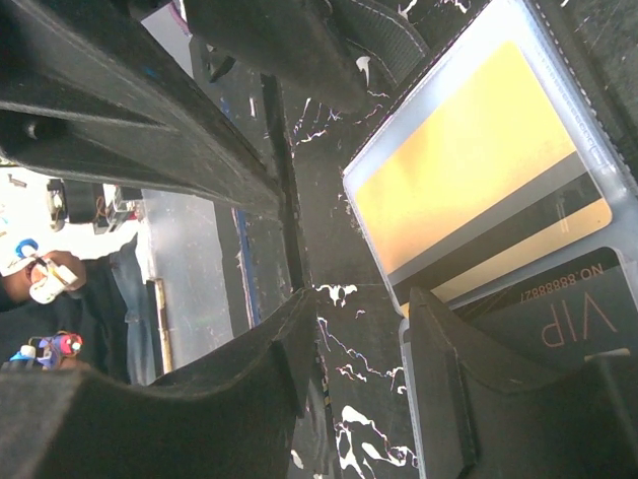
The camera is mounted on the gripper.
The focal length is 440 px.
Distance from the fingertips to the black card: 65 millimeters.
